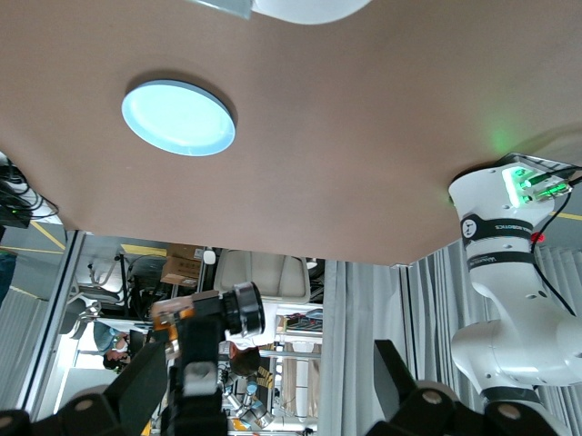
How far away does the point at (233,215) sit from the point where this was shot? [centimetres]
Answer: 99.3 centimetres.
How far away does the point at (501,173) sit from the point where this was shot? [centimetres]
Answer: 68.0 centimetres.
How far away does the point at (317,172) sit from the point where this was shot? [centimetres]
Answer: 76.1 centimetres.
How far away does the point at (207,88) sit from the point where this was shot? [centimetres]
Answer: 54.7 centimetres.
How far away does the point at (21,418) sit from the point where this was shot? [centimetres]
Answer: 9.7 centimetres.
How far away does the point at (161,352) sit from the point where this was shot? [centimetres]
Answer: 14.6 centimetres.
